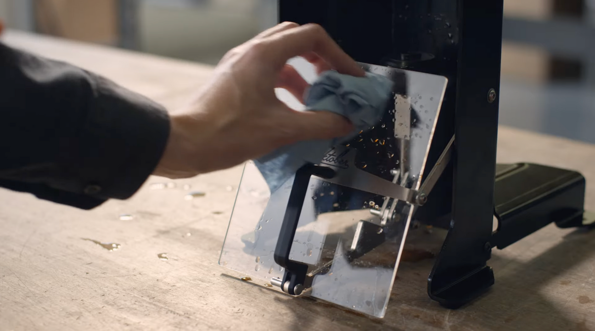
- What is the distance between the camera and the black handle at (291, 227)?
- I'd estimate 27.5 inches.
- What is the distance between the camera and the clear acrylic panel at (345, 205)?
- I'd estimate 28.8 inches.
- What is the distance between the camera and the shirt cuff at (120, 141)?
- I'd estimate 24.1 inches.
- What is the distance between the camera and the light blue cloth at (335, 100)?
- I'd estimate 27.2 inches.
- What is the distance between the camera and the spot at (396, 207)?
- I'd estimate 27.8 inches.
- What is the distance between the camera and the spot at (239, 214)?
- I'd estimate 30.3 inches.
